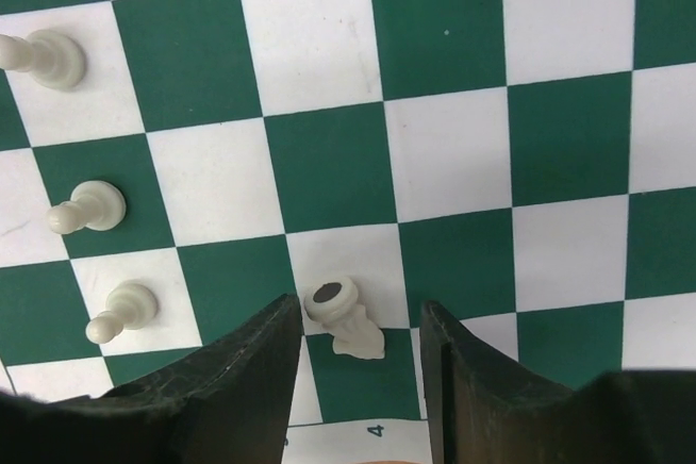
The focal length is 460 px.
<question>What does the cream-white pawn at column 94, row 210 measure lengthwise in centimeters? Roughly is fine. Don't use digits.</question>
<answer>Two centimetres</answer>
